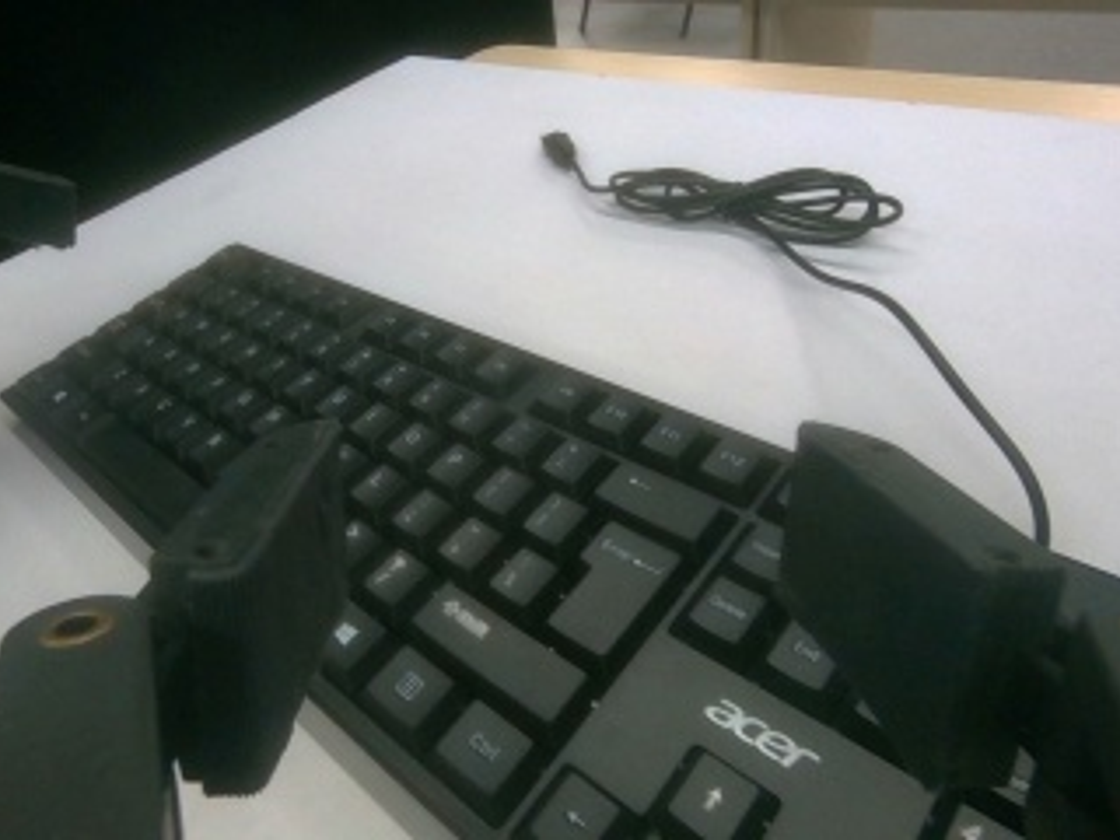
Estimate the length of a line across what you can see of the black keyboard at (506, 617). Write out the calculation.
Actual span ≈ 12.3 cm
Endpoints: (375, 754), (698, 419)
Span in the image = √((698 − 375)² + (754 − 419)²) = 465 px
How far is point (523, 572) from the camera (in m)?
0.192
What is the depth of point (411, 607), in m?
0.194
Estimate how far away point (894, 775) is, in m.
0.144
